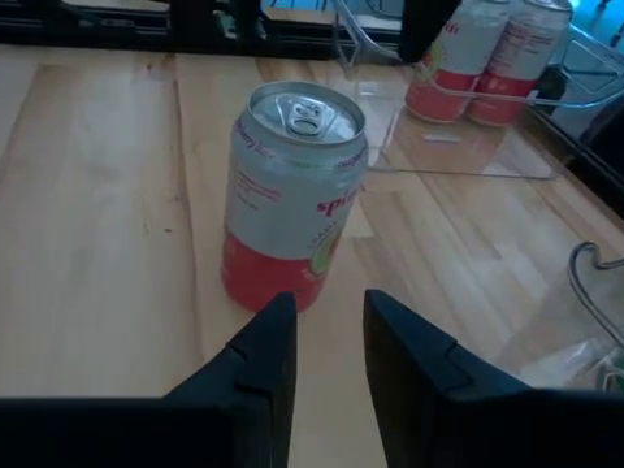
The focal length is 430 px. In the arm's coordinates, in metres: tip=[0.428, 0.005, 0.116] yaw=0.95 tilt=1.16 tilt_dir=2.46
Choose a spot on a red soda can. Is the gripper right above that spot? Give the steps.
Red soda can: pixel (540, 21)
Where the gripper would land: below the picture
Gap right in the picture ~ 0.229 m
Gap up in the picture ~ 0.345 m
Picture right, in the arm's axes = (cos(yaw), sin(yaw)) = (cos(0.95), sin(0.95)) = (0.582, 0.813)
Picture up, in the arm's axes = (-sin(yaw), cos(yaw)) = (-0.813, 0.582)
Move = gap right * picture right + gap up * picture up = 0.229 * (0.582, 0.813) + 0.345 * (-0.813, 0.582) = (-0.147, 0.387) m
Target = tip + move = (0.428, 0.005) + (-0.147, 0.387) = (0.281, 0.392) m
Distance to move = sqrt((-0.147)**2 + 0.387**2) = 0.414 m
Lined up (within 0.02 m)? 0.414 >= 0.02, so no
